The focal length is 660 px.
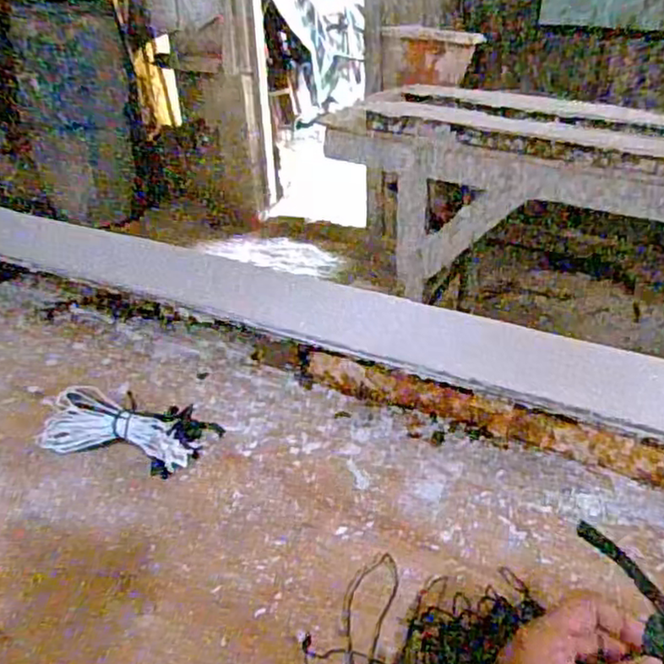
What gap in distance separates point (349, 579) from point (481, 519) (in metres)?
0.127

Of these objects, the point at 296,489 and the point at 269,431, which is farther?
the point at 269,431

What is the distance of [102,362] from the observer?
749 mm

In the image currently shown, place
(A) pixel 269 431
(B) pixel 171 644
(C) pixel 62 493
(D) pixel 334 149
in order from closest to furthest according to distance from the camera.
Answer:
(B) pixel 171 644
(C) pixel 62 493
(A) pixel 269 431
(D) pixel 334 149

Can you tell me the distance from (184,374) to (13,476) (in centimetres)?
19.6

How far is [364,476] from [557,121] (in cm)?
115.1

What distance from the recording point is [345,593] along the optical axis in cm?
49.0

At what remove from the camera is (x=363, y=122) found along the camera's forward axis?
61.87 inches

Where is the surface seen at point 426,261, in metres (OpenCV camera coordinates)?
(0.241, -0.178, 1.658)

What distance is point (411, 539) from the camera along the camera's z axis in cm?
53.3

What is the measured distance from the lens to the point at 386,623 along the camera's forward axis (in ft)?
1.535

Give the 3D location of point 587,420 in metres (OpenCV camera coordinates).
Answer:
(0.227, 0.079, 0.574)

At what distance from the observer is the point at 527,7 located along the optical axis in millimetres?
2267

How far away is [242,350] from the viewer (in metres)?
0.759

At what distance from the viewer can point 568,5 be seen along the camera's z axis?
2.199 metres

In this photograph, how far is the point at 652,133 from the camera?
1376 mm

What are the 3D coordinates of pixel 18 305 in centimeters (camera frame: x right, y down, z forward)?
(-39.4, -3.3, 83.9)

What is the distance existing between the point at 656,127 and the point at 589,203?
220 mm

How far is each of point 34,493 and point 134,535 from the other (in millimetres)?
111

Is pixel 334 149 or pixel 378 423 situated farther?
pixel 334 149

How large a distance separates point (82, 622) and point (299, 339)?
33.2 centimetres

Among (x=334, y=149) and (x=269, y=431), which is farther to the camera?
(x=334, y=149)

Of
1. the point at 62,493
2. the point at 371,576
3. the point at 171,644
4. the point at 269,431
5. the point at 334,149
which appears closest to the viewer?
the point at 171,644
